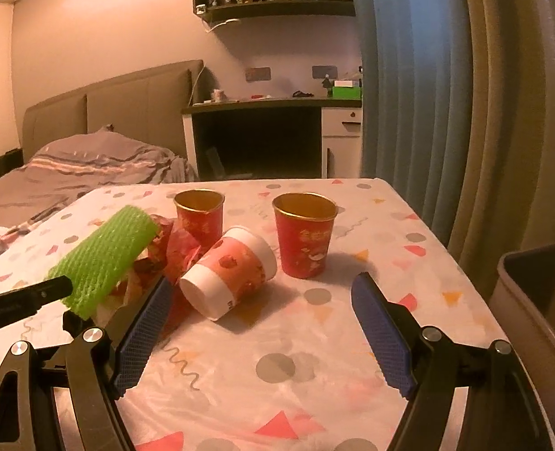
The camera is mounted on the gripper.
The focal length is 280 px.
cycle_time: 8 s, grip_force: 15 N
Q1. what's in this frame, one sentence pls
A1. A wrist-camera view of a table with a patterned cover holding paper cups, a bright green textured item and some crumpled red material, with black gripper fingers in front and a bed, desk and curtains behind.

Q2. Depth estimate for the patterned cloth at (x=284, y=386), please.
A2. Approximately 7.7 in.

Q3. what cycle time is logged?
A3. The logged cycle time is 8 s.

Q4. For the log: distance between the patterned cloth at (x=284, y=386) and point (x=425, y=338)?
A4. Approximately 6.5 in.

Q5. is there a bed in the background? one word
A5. Yes

